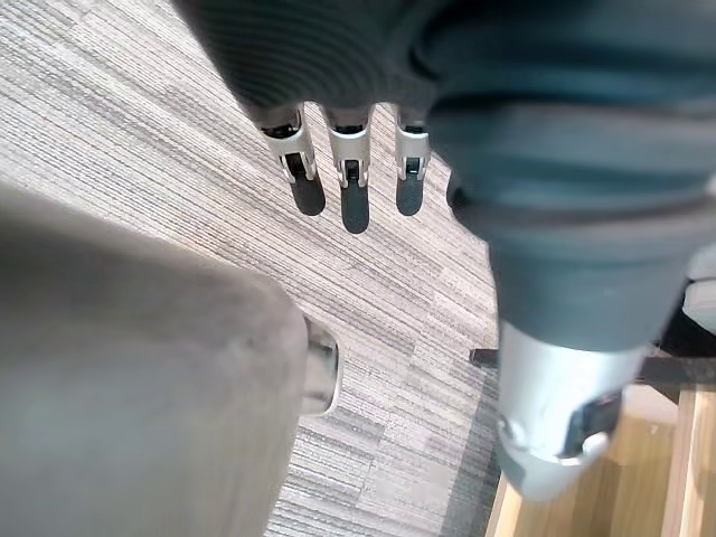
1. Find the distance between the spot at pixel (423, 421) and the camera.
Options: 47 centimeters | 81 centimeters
47 centimeters
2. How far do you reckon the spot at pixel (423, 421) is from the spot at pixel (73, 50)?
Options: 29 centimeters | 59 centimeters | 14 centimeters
59 centimeters
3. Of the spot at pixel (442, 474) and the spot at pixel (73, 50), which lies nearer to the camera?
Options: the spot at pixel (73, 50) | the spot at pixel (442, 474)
the spot at pixel (73, 50)
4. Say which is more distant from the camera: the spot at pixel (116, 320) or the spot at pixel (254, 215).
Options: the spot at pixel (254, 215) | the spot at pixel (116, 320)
the spot at pixel (254, 215)
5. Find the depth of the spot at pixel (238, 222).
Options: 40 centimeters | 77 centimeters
40 centimeters
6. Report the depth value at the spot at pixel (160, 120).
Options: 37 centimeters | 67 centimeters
37 centimeters
